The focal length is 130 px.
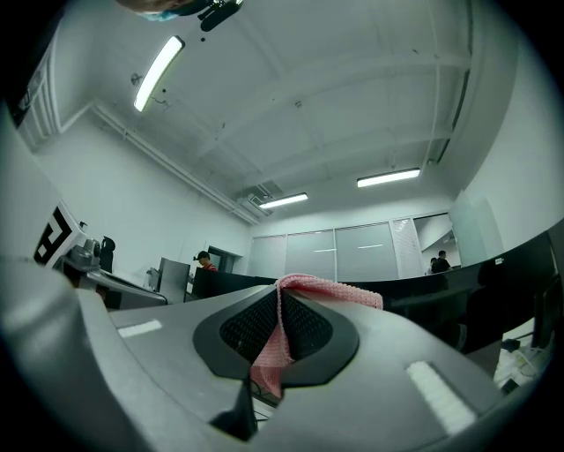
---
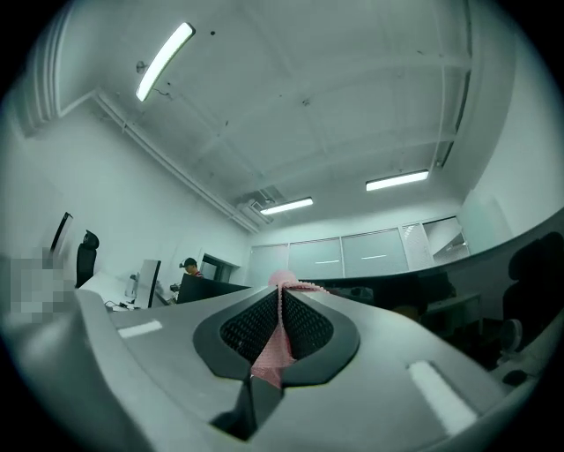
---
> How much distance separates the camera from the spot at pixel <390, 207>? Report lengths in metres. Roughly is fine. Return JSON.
{"answer_m": 2.3}
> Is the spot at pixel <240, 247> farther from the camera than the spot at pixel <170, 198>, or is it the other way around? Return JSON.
{"answer": "spot at pixel <240, 247>"}
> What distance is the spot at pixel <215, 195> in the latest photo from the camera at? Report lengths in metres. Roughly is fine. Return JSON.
{"answer_m": 2.6}
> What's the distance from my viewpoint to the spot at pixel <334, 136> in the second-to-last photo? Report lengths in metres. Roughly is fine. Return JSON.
{"answer_m": 2.2}
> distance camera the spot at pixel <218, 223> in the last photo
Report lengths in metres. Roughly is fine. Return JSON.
{"answer_m": 3.1}
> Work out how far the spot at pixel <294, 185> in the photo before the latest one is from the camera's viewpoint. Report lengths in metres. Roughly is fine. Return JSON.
{"answer_m": 3.6}
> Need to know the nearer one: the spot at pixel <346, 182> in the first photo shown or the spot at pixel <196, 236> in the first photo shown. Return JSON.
{"answer": "spot at pixel <196, 236> in the first photo shown"}
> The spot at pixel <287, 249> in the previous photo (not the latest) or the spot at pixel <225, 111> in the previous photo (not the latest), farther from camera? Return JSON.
{"answer": "spot at pixel <287, 249> in the previous photo (not the latest)"}
